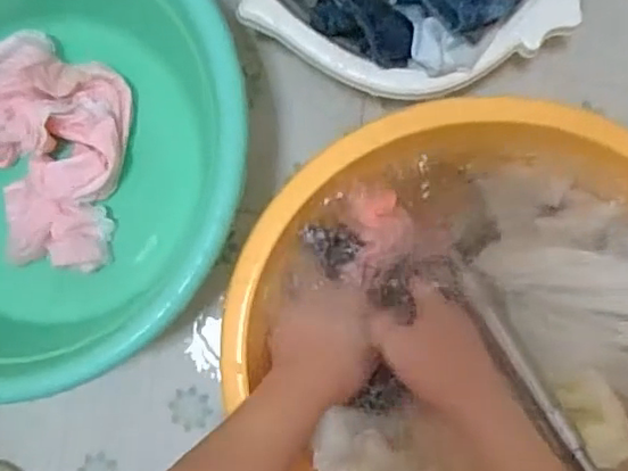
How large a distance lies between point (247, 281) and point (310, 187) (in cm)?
8.0

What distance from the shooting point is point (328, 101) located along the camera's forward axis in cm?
63.2

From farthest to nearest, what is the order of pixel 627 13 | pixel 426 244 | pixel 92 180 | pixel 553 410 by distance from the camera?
pixel 627 13, pixel 92 180, pixel 426 244, pixel 553 410

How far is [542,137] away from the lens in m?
0.54

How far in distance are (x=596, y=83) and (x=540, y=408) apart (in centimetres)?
31.2

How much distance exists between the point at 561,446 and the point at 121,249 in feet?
1.28

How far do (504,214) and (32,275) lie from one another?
414mm

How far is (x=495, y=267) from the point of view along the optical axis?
0.52m

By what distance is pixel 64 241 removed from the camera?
0.58 meters

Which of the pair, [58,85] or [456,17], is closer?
[456,17]

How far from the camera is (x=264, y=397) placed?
0.43 metres

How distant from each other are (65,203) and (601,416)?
45.2 cm

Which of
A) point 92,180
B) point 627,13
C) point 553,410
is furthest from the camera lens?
point 627,13

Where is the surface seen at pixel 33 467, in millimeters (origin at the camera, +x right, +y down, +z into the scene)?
(-271, 224, 606)

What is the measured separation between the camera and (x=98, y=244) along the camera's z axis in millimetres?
598

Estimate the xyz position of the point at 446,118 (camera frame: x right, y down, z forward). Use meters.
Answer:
(0.089, -0.081, 0.496)

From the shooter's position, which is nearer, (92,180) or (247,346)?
(247,346)

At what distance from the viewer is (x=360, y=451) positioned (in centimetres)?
50.5

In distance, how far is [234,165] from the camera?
47.0cm

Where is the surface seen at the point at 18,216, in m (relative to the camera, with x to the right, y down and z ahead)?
(-0.279, -0.018, 0.596)

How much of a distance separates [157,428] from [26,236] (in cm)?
21.8

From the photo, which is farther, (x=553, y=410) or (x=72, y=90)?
(x=72, y=90)

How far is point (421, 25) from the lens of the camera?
510mm
